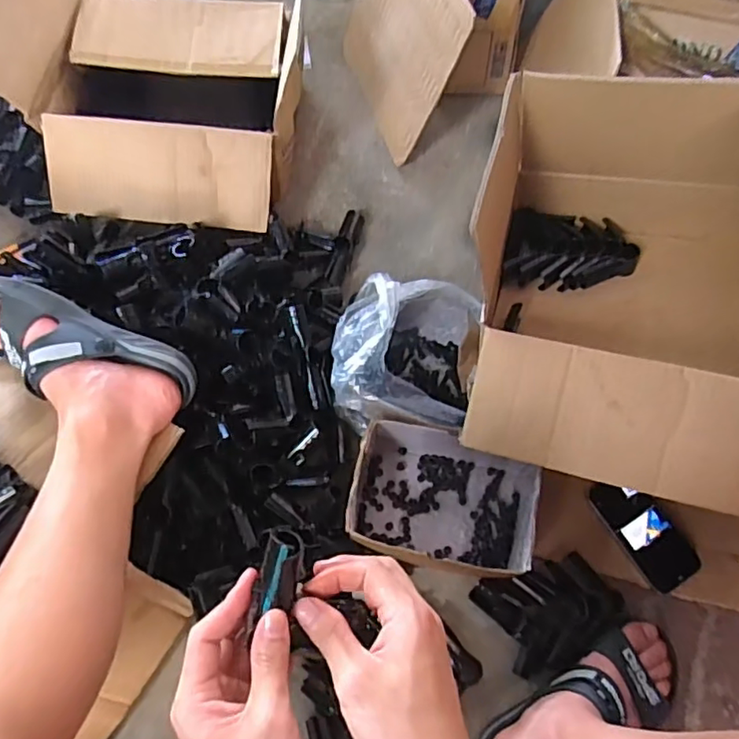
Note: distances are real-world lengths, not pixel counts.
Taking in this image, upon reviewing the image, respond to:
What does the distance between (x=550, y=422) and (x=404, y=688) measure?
1.255ft

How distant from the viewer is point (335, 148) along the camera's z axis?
1.017 meters

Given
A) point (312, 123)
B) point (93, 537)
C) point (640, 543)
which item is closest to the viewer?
point (93, 537)

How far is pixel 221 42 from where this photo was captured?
950 millimetres

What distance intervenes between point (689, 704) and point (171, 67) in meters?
1.120

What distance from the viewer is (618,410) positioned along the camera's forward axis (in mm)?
615

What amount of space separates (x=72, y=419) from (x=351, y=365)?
0.988 feet

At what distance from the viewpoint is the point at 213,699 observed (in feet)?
1.139

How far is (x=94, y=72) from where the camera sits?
3.067ft

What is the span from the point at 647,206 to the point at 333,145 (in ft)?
1.689

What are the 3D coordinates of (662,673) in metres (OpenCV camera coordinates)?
(0.327, 0.340, 0.643)

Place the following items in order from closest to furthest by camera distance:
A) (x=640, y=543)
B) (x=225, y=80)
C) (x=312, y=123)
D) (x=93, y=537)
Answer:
(x=93, y=537)
(x=640, y=543)
(x=225, y=80)
(x=312, y=123)

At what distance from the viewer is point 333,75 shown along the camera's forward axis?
3.542ft

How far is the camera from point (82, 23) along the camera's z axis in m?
0.939

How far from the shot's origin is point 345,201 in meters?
0.963

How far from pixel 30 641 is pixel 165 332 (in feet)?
1.127

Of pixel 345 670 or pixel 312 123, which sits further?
pixel 312 123

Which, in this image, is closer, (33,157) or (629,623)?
(629,623)

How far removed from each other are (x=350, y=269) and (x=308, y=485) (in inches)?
13.67

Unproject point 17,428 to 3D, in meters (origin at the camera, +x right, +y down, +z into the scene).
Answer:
(-0.389, 0.066, 0.660)

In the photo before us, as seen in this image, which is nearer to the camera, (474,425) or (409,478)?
(474,425)

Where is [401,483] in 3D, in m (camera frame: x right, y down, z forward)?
(0.042, 0.148, 0.760)

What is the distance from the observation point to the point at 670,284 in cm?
80.4
